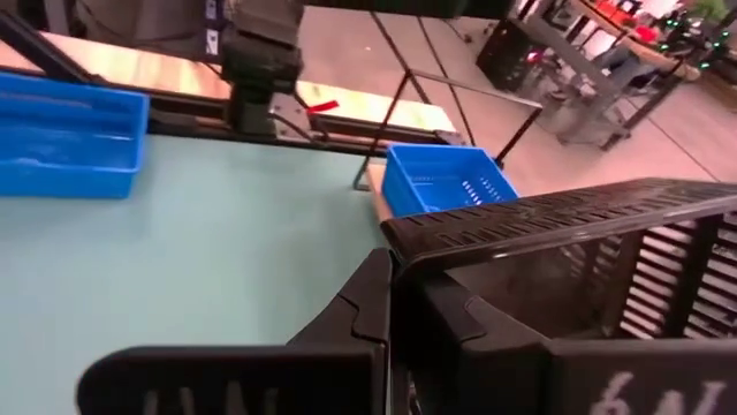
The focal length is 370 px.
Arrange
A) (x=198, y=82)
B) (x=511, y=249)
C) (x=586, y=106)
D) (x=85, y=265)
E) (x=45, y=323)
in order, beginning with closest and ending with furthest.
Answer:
(x=511, y=249) < (x=45, y=323) < (x=85, y=265) < (x=198, y=82) < (x=586, y=106)

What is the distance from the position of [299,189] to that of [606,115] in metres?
3.415

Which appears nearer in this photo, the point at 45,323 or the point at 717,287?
the point at 717,287

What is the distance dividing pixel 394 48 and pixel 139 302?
2.756 meters

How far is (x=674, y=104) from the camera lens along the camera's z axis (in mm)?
4241

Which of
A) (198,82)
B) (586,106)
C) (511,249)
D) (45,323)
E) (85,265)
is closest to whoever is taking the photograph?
(511,249)

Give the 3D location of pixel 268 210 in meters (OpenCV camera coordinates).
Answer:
(-0.112, 0.005, 0.429)

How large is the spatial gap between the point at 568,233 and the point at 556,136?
3.398m

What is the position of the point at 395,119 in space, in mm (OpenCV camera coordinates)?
(49, -148, 644)

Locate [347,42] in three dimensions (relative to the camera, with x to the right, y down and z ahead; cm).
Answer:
(-14.6, -121.1, 277.5)

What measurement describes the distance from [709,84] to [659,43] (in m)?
2.343

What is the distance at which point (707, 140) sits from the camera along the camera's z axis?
12.833 ft

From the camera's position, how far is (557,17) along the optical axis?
11.078 ft

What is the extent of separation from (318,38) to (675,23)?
2619mm

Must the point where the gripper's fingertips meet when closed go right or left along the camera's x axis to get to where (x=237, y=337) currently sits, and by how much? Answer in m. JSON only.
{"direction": "left", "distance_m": 0.123}

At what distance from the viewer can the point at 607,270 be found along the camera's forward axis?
0.487 ft

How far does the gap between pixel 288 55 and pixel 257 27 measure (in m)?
0.041

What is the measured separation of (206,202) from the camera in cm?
40.4

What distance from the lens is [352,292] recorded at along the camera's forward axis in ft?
0.251

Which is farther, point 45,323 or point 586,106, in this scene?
point 586,106

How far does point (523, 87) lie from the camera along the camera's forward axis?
11.295 feet

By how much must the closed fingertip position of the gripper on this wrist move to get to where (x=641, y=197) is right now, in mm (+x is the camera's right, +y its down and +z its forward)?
(72, -21, 2)

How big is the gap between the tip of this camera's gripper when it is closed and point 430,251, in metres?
0.025

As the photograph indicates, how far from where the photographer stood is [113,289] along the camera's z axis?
313 millimetres

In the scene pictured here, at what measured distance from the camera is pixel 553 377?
0.037 meters

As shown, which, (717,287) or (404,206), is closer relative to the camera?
(717,287)

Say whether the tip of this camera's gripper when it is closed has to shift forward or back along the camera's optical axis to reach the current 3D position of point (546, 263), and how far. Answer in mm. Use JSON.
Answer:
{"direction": "forward", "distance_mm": 30}
